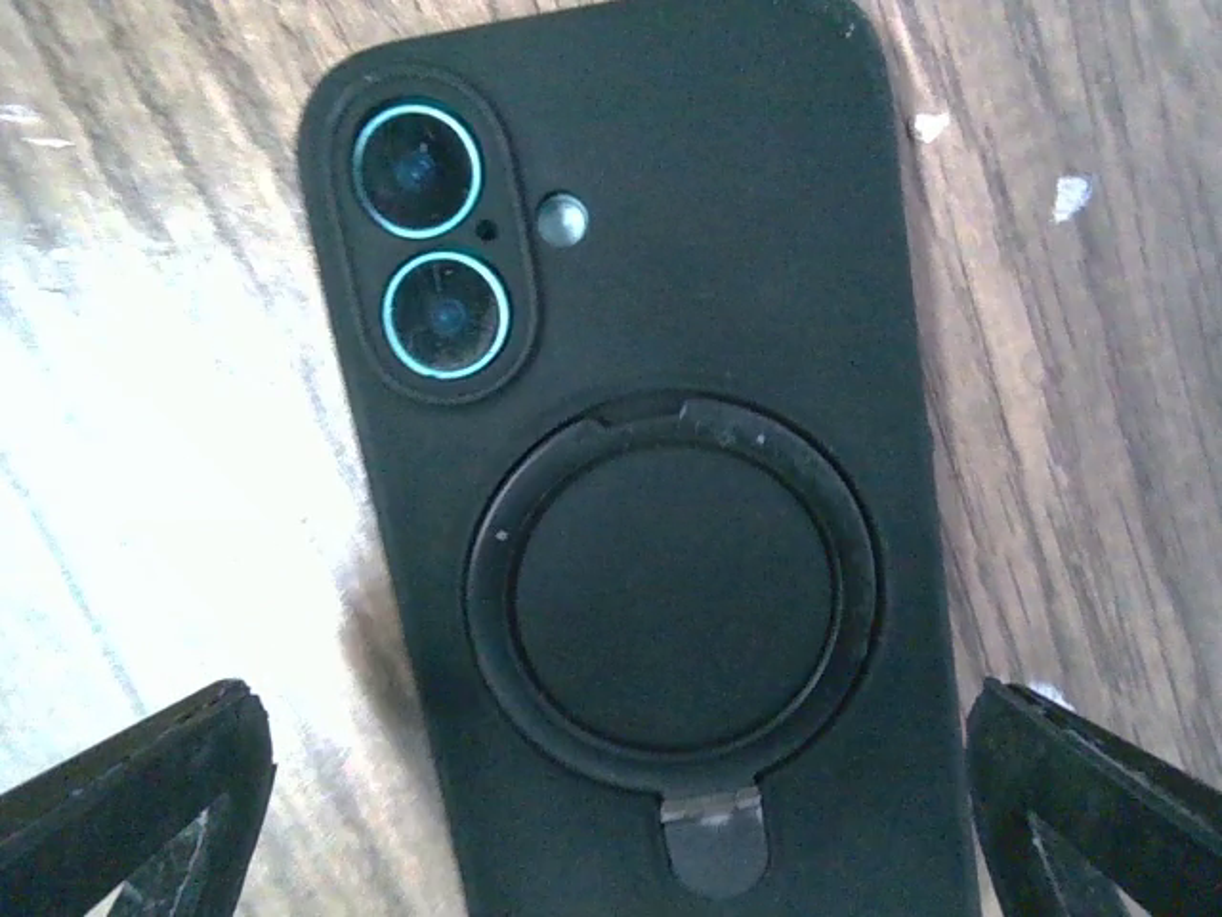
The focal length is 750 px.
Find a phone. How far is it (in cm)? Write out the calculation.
Pixel: (608, 228)
Edge pixels: (374, 503), (929, 443)
Apparent size = √((929 − 374)² + (503 − 443)²) = 558 px
Actual size ≈ 7.5 cm
Depth = focal length × actual size / apparent size = 750 × 7.5 / 558 = 10.1 cm
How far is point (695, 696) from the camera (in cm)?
10.4
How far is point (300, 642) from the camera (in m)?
0.113
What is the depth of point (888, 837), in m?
0.108
